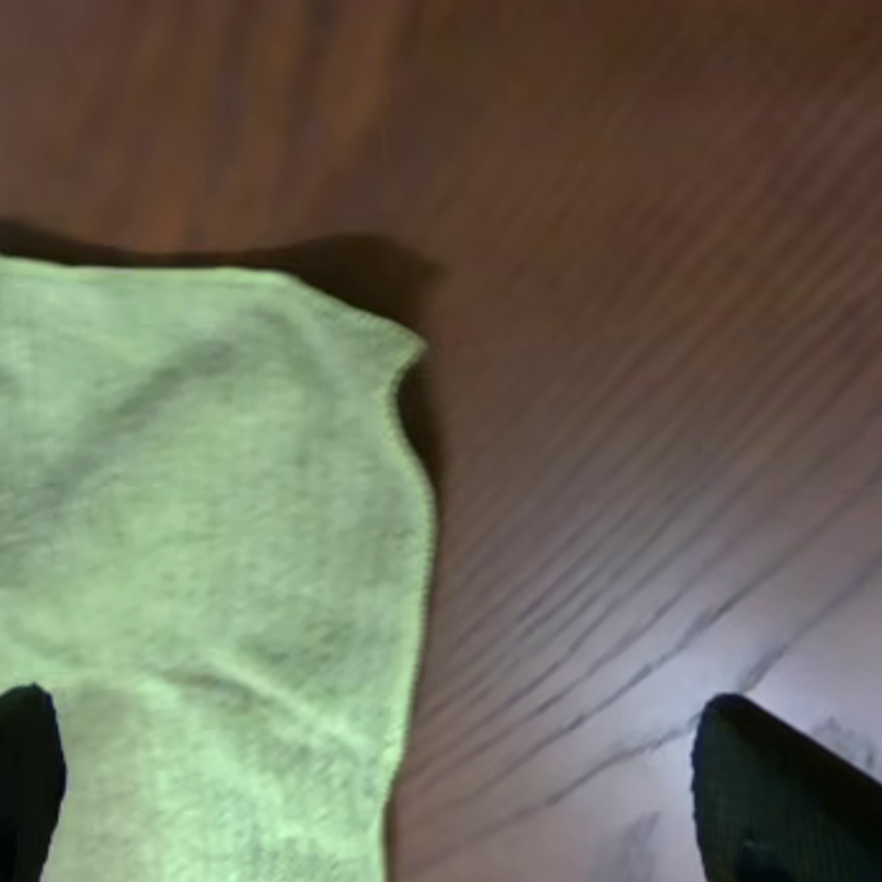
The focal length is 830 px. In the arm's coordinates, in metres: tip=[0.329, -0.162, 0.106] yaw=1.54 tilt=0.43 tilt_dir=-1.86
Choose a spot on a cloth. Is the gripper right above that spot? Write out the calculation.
Cloth: pixel (110, 434)
Where the gripper would land: (577, 454)
Error right in the picture ≈ -0.137 m
Error up in the picture ≈ -0.010 m (measured in the arm's xy plane; from this camera angle, the point appears above the landing spot)
Picture right, in the arm's axes = (cos(yaw), sin(yaw)) = (cos(1.54), sin(1.54)) = (0.031, 1.000)
Picture up, in the arm's axes = (-sin(yaw), cos(yaw)) = (-1.000, 0.031)
Move = error right * picture right + error up * picture up = -0.137 * (0.031, 1.000) + (-0.010) * (-1.000, 0.031) = (0.006, -0.137) m
Goal = tip + move = (0.329, -0.162) + (0.006, -0.137) = (0.335, -0.299) m
Distance to move = sqrt(0.006^2 + (-0.137)^2) = 0.137 m
Lined up (within 0.02 m)? 0.137 >= 0.02, so no
